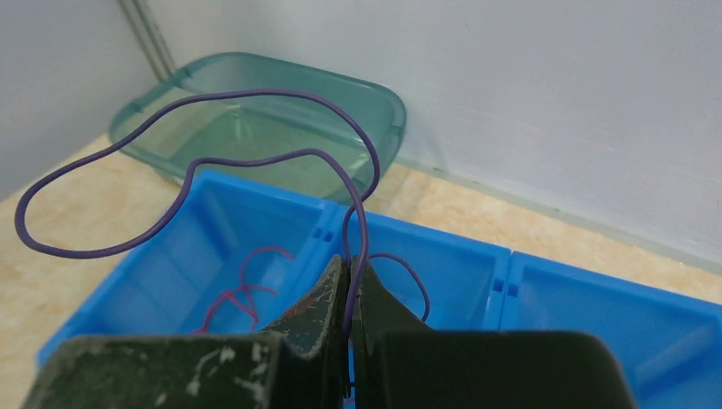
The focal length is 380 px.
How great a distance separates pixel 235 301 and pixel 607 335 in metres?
0.36

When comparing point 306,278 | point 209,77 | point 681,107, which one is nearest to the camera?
point 306,278

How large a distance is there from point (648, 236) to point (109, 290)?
56.6cm

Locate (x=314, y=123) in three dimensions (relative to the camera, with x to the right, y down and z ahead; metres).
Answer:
(-0.072, -0.126, 0.599)

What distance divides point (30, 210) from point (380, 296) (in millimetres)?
621

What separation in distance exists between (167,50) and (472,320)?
695mm

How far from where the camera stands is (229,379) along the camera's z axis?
1.22 inches

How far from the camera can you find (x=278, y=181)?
0.53m

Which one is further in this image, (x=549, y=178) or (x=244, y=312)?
(x=549, y=178)

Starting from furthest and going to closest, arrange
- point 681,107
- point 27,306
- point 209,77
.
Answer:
1. point 209,77
2. point 27,306
3. point 681,107

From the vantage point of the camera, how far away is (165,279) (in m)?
0.36

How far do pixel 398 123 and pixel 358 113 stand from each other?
0.315ft

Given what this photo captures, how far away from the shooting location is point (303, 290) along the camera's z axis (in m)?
0.29

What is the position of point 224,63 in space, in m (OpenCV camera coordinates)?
(-0.215, -0.223, 0.606)

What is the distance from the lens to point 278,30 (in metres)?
0.55

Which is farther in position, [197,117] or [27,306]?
[197,117]

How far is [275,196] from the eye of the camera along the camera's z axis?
36.1cm

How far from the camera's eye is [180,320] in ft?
1.29

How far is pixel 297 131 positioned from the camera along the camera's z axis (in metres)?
0.60

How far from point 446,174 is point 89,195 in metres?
0.50

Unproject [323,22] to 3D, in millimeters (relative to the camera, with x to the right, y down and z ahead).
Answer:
(-48, -235, 495)

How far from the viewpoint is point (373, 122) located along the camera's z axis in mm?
532

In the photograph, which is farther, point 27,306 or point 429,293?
point 27,306
